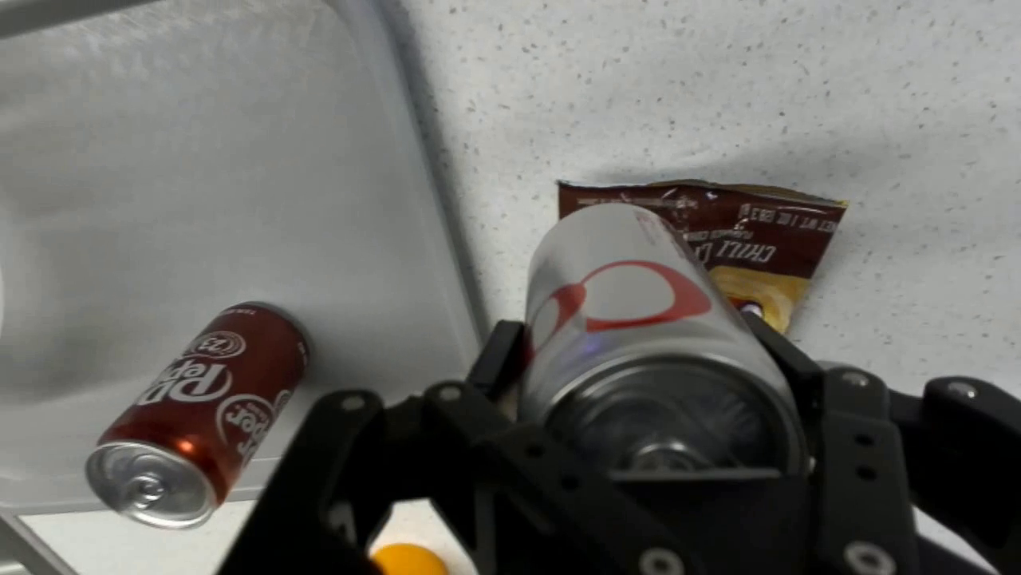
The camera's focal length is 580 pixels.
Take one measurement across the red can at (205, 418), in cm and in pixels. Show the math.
Physical size ~ 5.6 cm
Edge pixels: (159, 375), (249, 459)
Size in the image = sqrt((249 - 159)**2 + (459 - 375)**2) = 123 px
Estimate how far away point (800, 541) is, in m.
0.080
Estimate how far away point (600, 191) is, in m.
0.244
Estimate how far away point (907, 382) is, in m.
0.309
